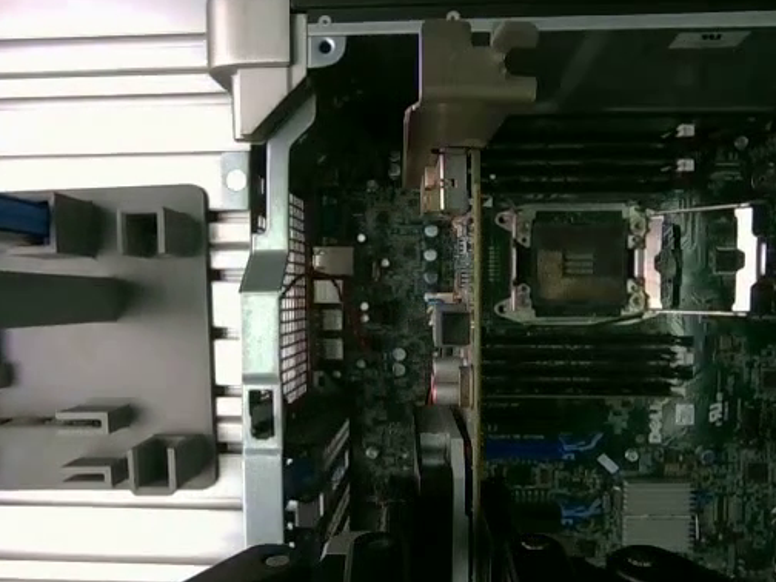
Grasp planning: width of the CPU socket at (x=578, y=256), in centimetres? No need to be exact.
approximately 8 cm

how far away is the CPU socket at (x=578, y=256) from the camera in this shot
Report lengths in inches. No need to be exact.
approximately 15 in

